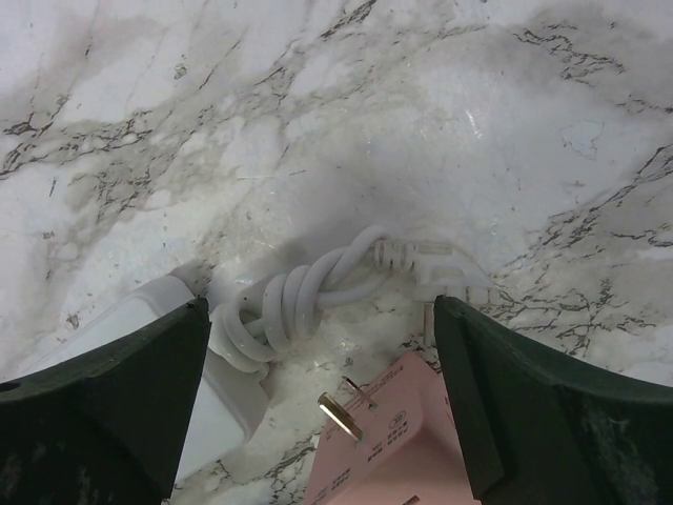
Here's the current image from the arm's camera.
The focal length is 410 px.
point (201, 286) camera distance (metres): 0.191
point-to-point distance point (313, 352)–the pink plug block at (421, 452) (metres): 0.075
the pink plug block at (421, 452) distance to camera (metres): 0.128
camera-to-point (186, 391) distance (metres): 0.126
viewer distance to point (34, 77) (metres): 0.180
